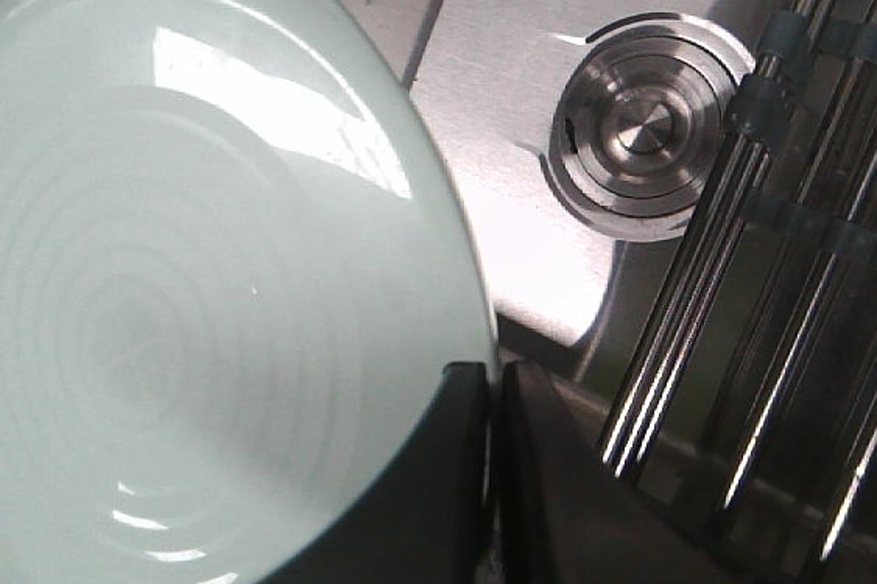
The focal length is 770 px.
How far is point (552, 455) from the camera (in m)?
0.087
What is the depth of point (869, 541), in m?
0.389
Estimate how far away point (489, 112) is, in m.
0.502
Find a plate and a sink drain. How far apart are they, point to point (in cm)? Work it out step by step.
Plate: pixel (240, 281), depth ≈ 14.9 cm
Sink drain: pixel (634, 137), depth ≈ 46.6 cm
Gap across the image ≈ 14.8 cm
Depth gap = 46.6 − 14.9 = 31.7 cm
Total distance = √(gap across the image² + depth gap²) = √(14.8² + 31.7²) = 35.0 cm
